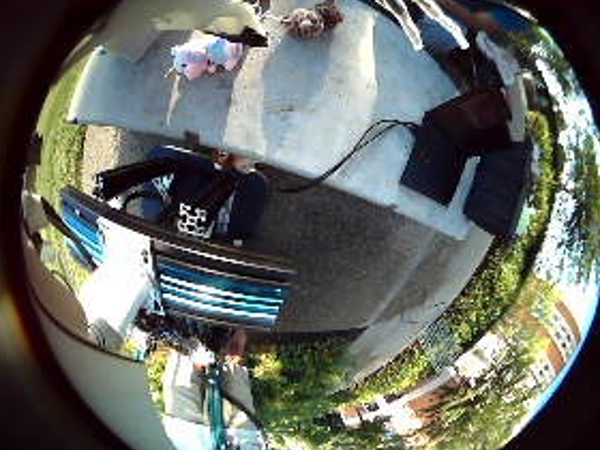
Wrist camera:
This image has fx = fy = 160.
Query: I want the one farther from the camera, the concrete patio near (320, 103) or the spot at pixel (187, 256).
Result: That's the concrete patio near (320, 103).
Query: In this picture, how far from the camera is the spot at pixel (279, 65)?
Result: 25.2 cm.
